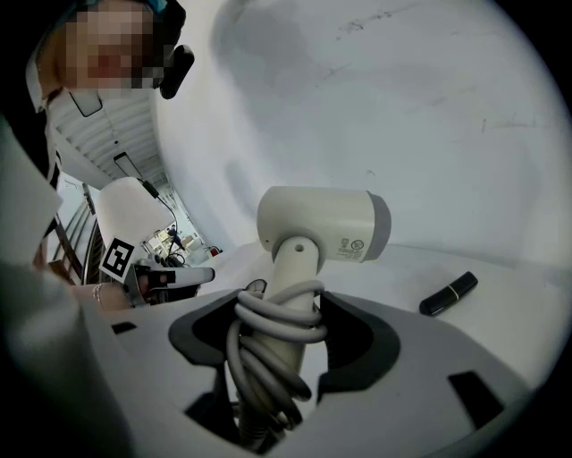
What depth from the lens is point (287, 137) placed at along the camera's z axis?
0.222 metres

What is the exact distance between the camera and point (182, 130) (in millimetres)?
532

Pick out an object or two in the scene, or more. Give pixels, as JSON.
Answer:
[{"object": "grey cord", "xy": [278, 327]}]

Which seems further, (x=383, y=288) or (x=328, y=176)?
(x=328, y=176)

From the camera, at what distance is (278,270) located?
0.342 feet

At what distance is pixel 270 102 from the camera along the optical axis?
0.195 m

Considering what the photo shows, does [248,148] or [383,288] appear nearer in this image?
[383,288]

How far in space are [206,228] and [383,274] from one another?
6.219 ft

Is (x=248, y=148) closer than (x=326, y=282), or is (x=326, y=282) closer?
(x=326, y=282)

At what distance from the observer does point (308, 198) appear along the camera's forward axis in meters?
0.123

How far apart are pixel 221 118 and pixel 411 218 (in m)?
0.494

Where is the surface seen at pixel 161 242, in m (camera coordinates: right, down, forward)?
(-3.437, 0.435, 2.907)

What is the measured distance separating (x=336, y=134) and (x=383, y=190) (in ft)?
0.344

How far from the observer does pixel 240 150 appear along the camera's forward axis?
13.05 inches

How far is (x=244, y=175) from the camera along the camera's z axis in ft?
1.280

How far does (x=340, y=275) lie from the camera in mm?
204

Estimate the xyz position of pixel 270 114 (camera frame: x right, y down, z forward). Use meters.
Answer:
(-0.031, -0.214, 0.211)
